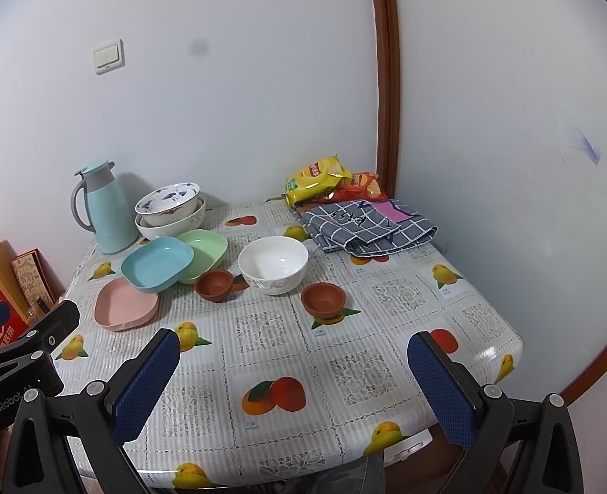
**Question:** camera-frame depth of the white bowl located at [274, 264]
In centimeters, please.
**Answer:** about 50.4 cm

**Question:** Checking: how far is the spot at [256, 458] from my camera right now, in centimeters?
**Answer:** about 23.5 cm

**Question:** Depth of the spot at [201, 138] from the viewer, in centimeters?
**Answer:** about 65.9 cm

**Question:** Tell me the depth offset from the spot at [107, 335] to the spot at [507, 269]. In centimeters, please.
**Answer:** about 9.6 cm

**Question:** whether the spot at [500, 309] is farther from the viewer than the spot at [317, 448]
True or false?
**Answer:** true

